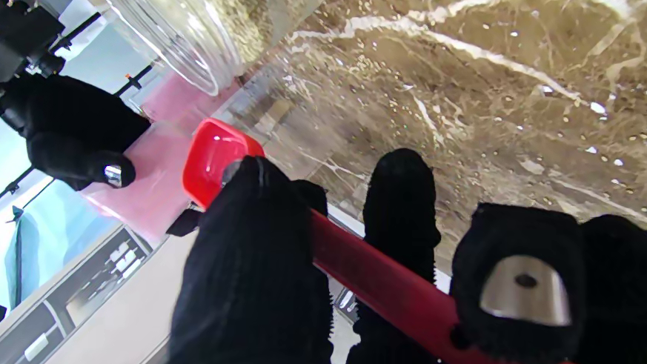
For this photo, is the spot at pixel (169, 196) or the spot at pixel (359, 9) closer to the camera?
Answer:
The spot at pixel (359, 9), by the look of it.
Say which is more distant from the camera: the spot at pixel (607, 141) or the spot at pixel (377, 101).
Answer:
My answer is the spot at pixel (377, 101).
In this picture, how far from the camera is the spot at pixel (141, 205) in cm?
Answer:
It's 30.9 cm away.
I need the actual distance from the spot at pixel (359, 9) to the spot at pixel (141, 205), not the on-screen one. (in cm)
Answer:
That's roughly 20.5 cm.
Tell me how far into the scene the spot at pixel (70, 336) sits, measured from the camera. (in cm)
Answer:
Depth: 93.9 cm.
